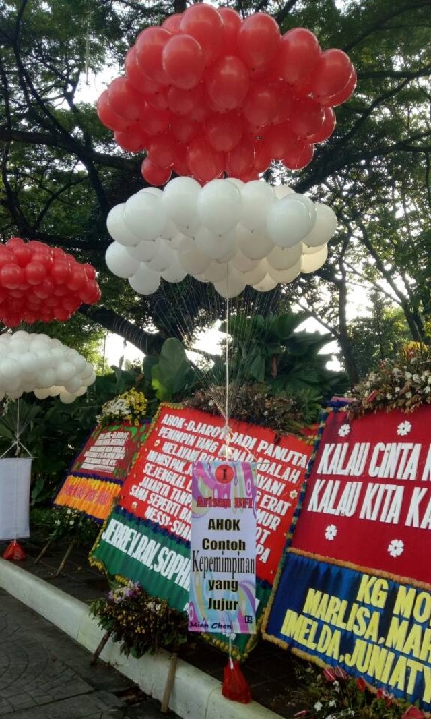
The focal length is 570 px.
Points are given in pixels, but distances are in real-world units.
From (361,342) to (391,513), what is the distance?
2112cm

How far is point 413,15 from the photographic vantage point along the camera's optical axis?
35.6ft

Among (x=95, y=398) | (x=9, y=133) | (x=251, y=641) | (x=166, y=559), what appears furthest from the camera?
(x=9, y=133)

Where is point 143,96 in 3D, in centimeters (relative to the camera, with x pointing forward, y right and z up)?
(414, -52, 191)

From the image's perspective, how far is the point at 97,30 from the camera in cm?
1237

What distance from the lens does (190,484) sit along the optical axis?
17.8 ft

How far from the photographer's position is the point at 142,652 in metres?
4.25

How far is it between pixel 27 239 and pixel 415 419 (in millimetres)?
13740

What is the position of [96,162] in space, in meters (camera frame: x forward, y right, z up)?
(13.70, -2.86, 4.73)

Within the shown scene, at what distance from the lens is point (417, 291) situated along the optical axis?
38.7 feet

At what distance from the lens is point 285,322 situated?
7.41 meters

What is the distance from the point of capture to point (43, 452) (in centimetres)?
993

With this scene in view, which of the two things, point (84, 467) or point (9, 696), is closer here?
point (9, 696)

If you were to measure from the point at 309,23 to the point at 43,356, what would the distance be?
28.8 feet

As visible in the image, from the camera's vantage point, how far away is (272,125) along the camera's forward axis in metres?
4.35

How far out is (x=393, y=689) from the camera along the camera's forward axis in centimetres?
302

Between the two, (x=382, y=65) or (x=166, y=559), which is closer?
(x=166, y=559)

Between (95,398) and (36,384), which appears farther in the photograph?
(95,398)

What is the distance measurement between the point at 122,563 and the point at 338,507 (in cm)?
251

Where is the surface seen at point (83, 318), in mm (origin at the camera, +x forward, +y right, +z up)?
(21219, -4935, 1519)

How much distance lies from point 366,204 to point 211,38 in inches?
536

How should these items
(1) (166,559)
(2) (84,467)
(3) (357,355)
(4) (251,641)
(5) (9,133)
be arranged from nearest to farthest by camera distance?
(4) (251,641)
(1) (166,559)
(2) (84,467)
(5) (9,133)
(3) (357,355)

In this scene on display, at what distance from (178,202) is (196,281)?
318 inches
